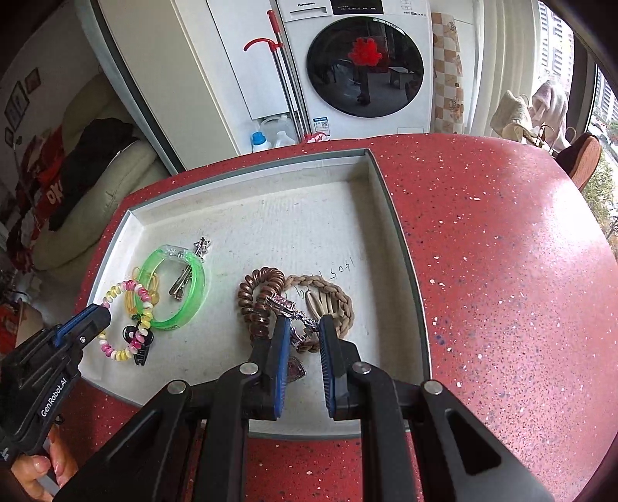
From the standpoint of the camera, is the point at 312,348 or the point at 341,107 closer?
the point at 312,348

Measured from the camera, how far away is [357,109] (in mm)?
878

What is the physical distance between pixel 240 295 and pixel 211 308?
0.031 metres

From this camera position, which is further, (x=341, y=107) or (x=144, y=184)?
(x=341, y=107)

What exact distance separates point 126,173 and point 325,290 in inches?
34.61

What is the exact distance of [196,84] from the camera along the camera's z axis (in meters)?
0.550

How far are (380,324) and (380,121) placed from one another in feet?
3.556

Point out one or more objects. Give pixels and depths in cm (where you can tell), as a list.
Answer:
- silver hairpin (185, 278): 18.4 cm
- black clip (139, 347): 14.5 cm
- brown spiral band (254, 293)
- grey tray (401, 247): 13.3 cm

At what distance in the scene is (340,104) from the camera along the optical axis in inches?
34.05

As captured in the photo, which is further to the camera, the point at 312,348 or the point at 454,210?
the point at 454,210

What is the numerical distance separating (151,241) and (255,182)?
0.144m

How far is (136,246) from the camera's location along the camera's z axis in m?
0.245

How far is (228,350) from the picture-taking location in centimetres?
15.3

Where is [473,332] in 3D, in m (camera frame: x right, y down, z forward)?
(0.115, 0.046, 0.125)

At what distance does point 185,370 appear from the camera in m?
0.150

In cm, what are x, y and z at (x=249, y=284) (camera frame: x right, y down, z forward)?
(-3.8, 1.5, 16.7)

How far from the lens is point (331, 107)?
880 millimetres

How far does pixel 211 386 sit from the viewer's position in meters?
0.074
